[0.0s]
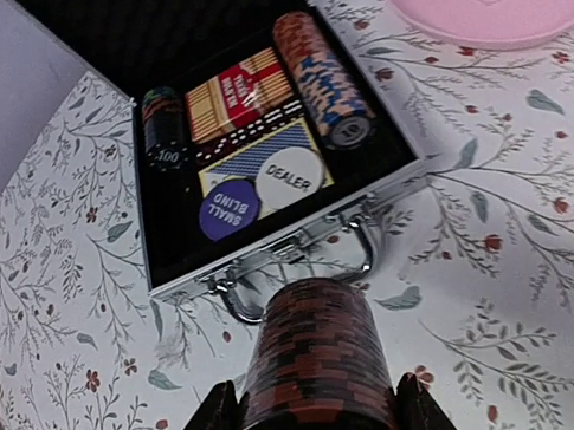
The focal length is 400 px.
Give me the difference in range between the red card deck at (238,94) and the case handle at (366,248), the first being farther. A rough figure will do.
8 cm
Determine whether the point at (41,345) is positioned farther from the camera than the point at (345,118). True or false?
true
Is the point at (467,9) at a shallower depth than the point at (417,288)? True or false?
false
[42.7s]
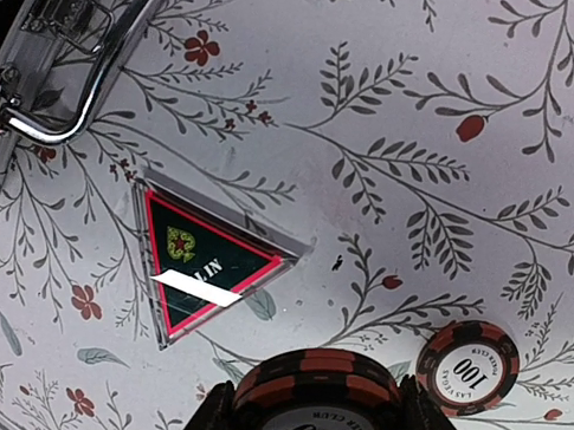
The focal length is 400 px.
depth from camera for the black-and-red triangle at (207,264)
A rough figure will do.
15 cm
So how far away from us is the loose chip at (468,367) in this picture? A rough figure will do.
13 cm
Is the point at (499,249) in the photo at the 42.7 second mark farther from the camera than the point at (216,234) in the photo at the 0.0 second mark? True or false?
false
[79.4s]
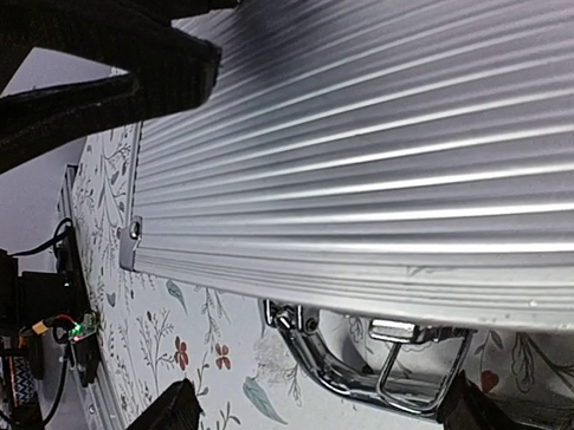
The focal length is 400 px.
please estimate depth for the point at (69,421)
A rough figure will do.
46 cm
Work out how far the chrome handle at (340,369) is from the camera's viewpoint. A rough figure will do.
13 cm
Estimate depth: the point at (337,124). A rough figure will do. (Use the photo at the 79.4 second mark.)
7 cm
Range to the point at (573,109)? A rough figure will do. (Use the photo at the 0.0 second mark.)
23 cm
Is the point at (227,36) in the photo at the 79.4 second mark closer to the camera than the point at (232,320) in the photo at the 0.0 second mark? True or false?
true
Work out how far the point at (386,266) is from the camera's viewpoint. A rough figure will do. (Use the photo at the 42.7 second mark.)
14 cm
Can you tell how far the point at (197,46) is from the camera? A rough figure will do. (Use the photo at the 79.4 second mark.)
7 cm
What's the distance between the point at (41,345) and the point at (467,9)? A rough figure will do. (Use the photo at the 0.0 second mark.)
51 cm
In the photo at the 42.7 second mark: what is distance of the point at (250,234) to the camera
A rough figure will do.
15 cm
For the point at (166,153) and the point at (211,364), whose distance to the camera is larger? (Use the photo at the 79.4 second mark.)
the point at (211,364)
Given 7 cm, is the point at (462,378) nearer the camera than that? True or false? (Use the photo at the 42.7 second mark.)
false
